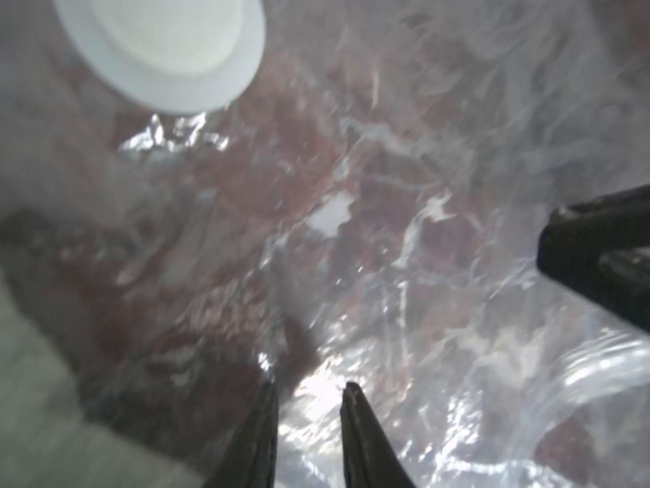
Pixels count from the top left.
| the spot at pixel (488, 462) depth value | 14.7 cm |
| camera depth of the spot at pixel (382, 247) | 11.8 cm |
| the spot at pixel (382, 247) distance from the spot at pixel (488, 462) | 12.4 cm |
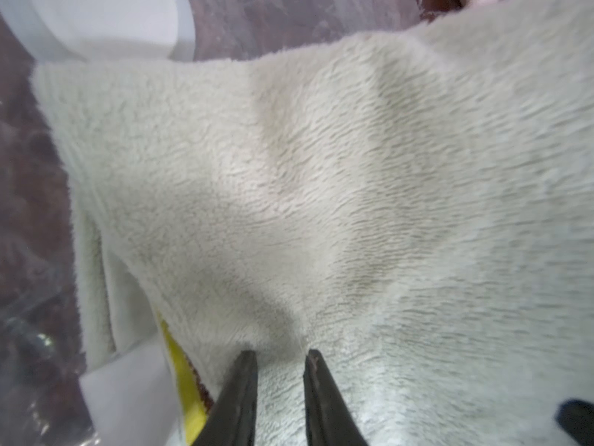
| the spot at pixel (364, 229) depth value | 9.7 cm |
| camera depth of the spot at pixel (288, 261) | 9.6 cm |
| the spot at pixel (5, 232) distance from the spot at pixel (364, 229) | 11.9 cm |
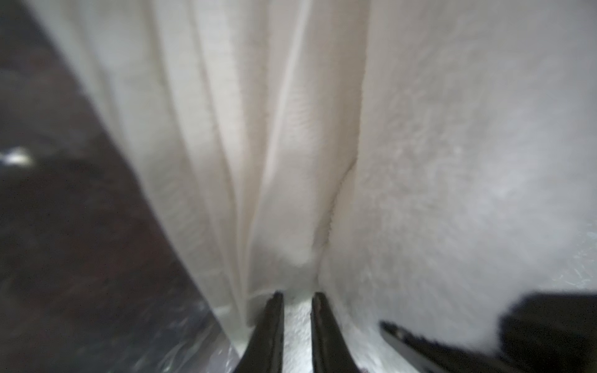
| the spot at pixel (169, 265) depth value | 7.5 cm |
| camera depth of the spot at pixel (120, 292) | 6.6 cm |
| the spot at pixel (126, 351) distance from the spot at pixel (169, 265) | 2.8 cm |
